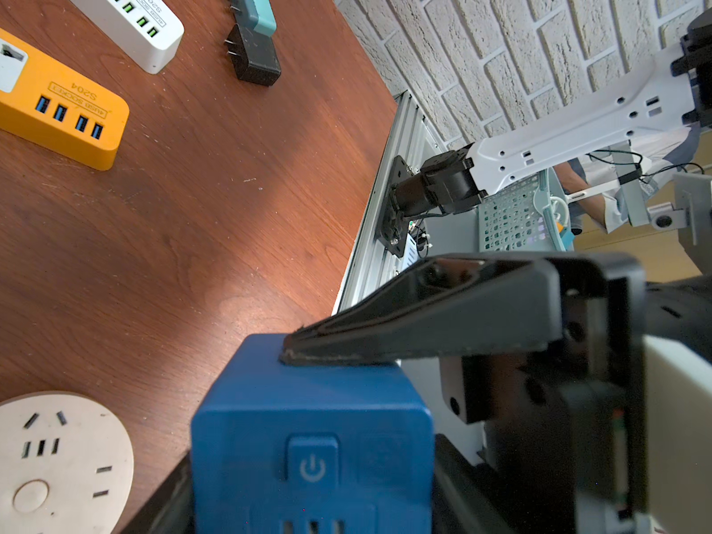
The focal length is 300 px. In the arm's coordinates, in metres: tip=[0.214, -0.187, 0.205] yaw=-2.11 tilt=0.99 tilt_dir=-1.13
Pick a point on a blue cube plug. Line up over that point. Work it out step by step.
Blue cube plug: pixel (312, 443)
Spot straight below the gripper: (316, 439)
Gap right in the picture ≈ -0.021 m
Gap up in the picture ≈ 0.005 m
Picture right, in the arm's axes = (cos(yaw), sin(yaw)) = (cos(-2.11), sin(-2.11)) = (-0.513, -0.858)
Picture up, in the arm's axes = (-sin(yaw), cos(yaw)) = (0.858, -0.513)
Move = gap right · picture right + gap up · picture up = -0.021 · (-0.513, -0.858) + 0.005 · (0.858, -0.513) = (0.015, 0.015) m
New position = tip + move = (0.214, -0.187) + (0.015, 0.015) = (0.229, -0.172) m
Length of the move = √(0.015² + 0.015²) = 0.021 m
Lined up before the move (within 0.02 m)? 0.021 ≥ 0.02, so no
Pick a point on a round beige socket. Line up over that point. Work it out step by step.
Round beige socket: pixel (9, 467)
Spot straight below the gripper: (316, 439)
Gap right in the picture ≈ -0.078 m
Gap up in the picture ≈ -0.027 m
Picture right, in the arm's axes = (cos(yaw), sin(yaw)) = (cos(-2.11), sin(-2.11)) = (-0.513, -0.858)
Picture up, in the arm's axes = (-sin(yaw), cos(yaw)) = (0.858, -0.513)
Move = gap right · picture right + gap up · picture up = -0.078 · (-0.513, -0.858) + (-0.027) · (0.858, -0.513) = (0.017, 0.081) m
New position = tip + move = (0.214, -0.187) + (0.017, 0.081) = (0.231, -0.106) m
Length of the move = √(0.017² + 0.081²) = 0.083 m
Lined up before the move (within 0.02 m)? 0.083 ≥ 0.02, so no
